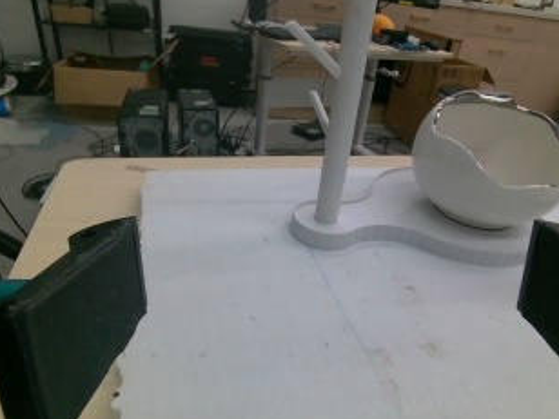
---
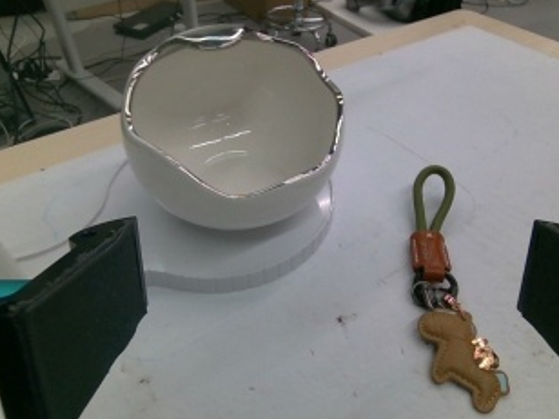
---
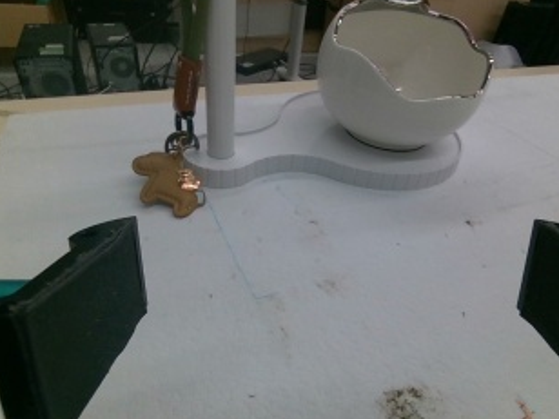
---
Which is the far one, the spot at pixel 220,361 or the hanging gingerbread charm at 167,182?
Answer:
The hanging gingerbread charm at 167,182.
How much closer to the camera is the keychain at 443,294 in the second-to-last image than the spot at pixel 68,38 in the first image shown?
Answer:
246.7 cm.
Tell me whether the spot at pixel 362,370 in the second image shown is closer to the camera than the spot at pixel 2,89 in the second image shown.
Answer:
Yes.
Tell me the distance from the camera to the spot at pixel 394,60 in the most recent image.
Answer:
About 36.2 cm.
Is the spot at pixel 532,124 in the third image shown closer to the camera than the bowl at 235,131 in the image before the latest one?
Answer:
No.
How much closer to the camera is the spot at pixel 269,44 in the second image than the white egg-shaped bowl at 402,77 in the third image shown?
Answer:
10.4 cm.
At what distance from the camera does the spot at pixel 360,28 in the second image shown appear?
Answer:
About 212.6 cm.
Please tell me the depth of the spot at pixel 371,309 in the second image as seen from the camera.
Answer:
About 24.1 cm.
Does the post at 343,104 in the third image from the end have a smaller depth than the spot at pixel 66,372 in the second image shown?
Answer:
No.
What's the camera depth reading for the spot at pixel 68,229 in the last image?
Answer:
About 24.1 cm.
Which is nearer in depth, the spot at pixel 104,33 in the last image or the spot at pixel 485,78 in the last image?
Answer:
The spot at pixel 485,78 in the last image.
